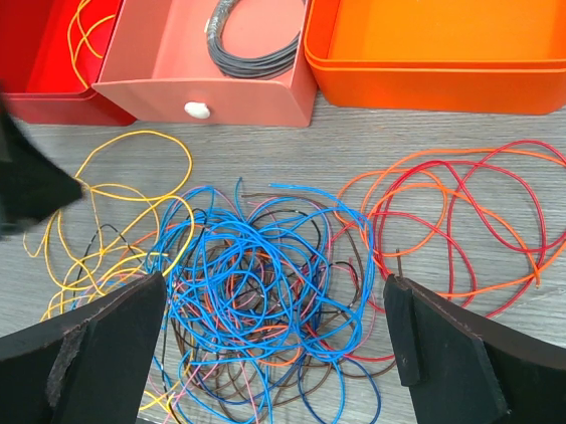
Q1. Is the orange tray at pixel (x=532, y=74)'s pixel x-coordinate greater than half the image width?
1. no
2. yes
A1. 2. yes

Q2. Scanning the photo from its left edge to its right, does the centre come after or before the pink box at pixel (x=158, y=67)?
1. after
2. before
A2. 1. after

